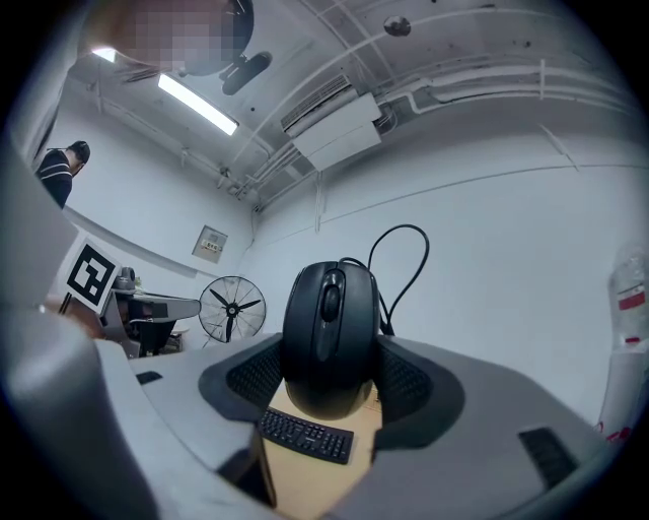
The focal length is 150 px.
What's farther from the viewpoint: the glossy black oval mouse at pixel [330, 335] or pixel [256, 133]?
Pixel [256, 133].

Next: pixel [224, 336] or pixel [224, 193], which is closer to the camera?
Pixel [224, 336].

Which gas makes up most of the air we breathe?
Nitrogen

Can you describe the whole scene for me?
A wide fisheye view looks out over a grey and black gripper that has a black wired mouse between its jaws, with a dark keyboard below. Behind it is a white room with a round fan, exposed pipes and a bright strip light on the ceiling. A person in dark clothing and a cap is at the left, near a black-and-white square marker.

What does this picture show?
A gripper holds a black computer mouse above a light-coloured surface with a black keyboard on it, in a white-walled room.

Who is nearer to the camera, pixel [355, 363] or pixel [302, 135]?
Pixel [355, 363].

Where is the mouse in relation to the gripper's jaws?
The mouse is between the gripper's two jaws.

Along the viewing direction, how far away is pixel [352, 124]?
Approximately 1.18 m.

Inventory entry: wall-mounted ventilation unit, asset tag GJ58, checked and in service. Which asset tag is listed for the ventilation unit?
The asset tag is GJ58.

